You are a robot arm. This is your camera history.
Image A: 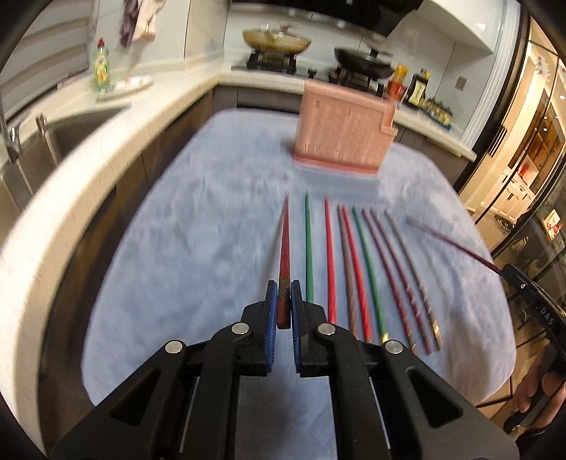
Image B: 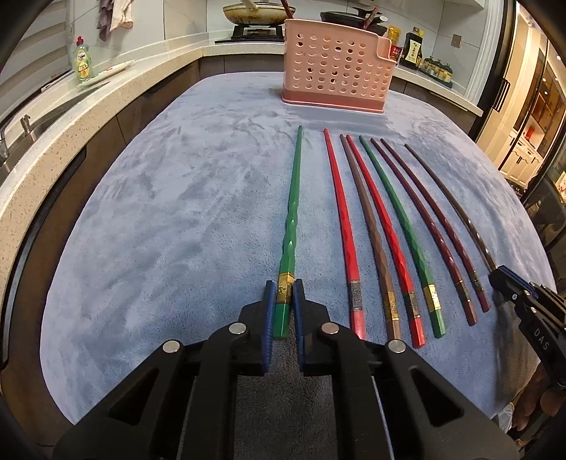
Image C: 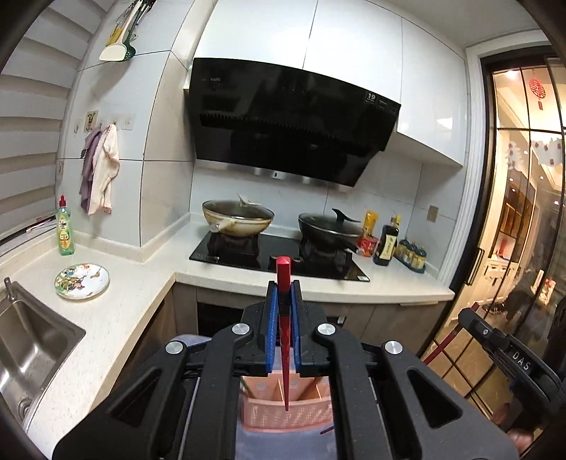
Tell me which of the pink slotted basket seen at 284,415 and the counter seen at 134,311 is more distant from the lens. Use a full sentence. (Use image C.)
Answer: Of the two, the pink slotted basket seen at 284,415 and the counter seen at 134,311, the farther is the counter.
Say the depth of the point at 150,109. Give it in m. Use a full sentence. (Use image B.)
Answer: From where the picture was taken, the point at 150,109 is about 0.357m away.
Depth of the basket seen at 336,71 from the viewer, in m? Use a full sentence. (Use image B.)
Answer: The basket seen at 336,71 sits 0.263m from the camera.
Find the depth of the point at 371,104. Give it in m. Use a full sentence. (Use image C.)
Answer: From where the picture was taken, the point at 371,104 is about 0.749m away.
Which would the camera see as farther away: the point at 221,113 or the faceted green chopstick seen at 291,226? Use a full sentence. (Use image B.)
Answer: Of the point at 221,113 and the faceted green chopstick seen at 291,226, the one farther from the camera is the point at 221,113.
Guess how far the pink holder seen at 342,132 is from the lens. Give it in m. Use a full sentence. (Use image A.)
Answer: Along the camera's viewing axis, the pink holder seen at 342,132 is 0.341m out.
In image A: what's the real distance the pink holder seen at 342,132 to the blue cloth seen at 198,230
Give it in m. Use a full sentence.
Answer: Going straight from the pink holder seen at 342,132 to the blue cloth seen at 198,230 covers 0.281m.
